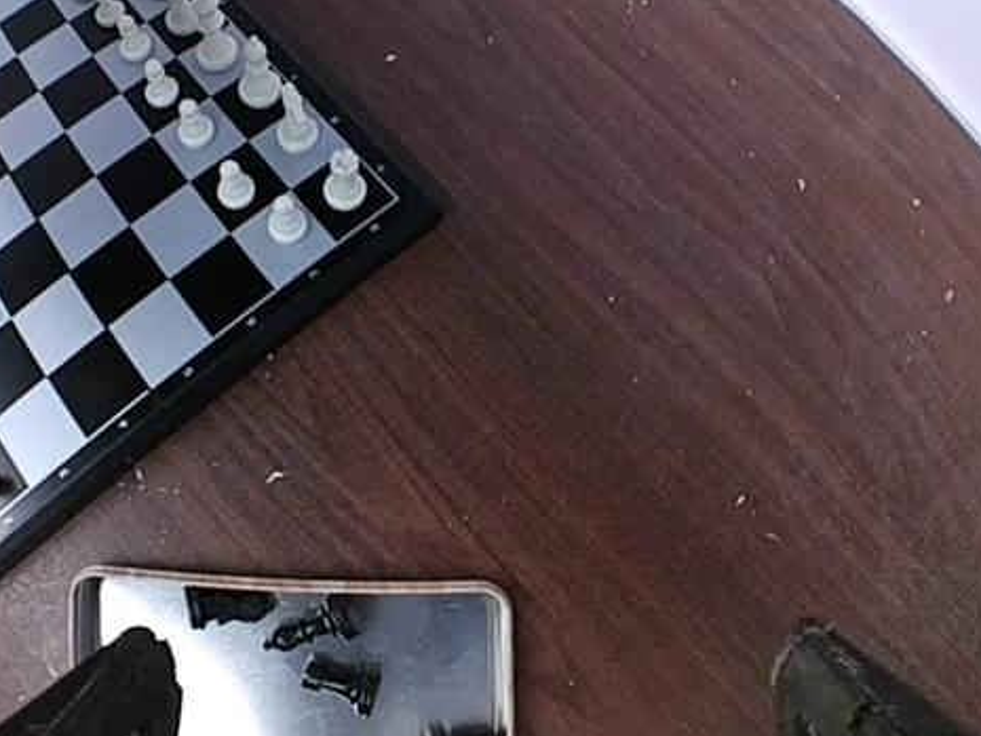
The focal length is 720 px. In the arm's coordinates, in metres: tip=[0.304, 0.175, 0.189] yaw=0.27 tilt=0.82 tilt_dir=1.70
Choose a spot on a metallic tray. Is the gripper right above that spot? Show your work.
Metallic tray: pixel (439, 635)
Going straight down, the gripper lands at: (405, 615)
Offset right in the picture ≈ 0.013 m
Offset up in the picture ≈ -0.008 m
Picture right, in the arm's axes = (cos(yaw), sin(yaw)) = (cos(0.27), sin(0.27)) = (0.964, 0.267)
Picture up, in the arm's axes = (-sin(yaw), cos(yaw)) = (-0.267, 0.964)
Move = offset right × picture right + offset up × picture up = 0.013 × (0.964, 0.267) + (-0.008) × (-0.267, 0.964) = (0.015, -0.004) m
Goal = tip + move = (0.304, 0.175) + (0.015, -0.004) = (0.319, 0.171) m
Distance to move = √(0.015² + (-0.004)²) = 0.016 m
Lined up (within 0.02 m)? 0.016 < 0.02, so yes
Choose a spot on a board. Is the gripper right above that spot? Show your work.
Board: pixel (51, 197)
Going straight down, the gripper lands at: (405, 615)
Offset right in the picture ≈ -0.159 m
Offset up in the picture ≈ 0.163 m
Picture right, in the arm's axes = (cos(yaw), sin(yaw)) = (cos(0.27), sin(0.27)) = (0.964, 0.267)
Picture up, in the arm's axes = (-sin(yaw), cos(yaw)) = (-0.267, 0.964)
Move = offset right × picture right + offset up × picture up = -0.159 × (0.964, 0.267) + 0.163 × (-0.267, 0.964) = (-0.197, 0.115) m
Goal = tip + move = (0.304, 0.175) + (-0.197, 0.115) = (0.107, 0.290) m
Distance to move = √((-0.197)² + 0.115²) = 0.228 m
Lined up (within 0.02 m)? 0.228 ≥ 0.02, so no
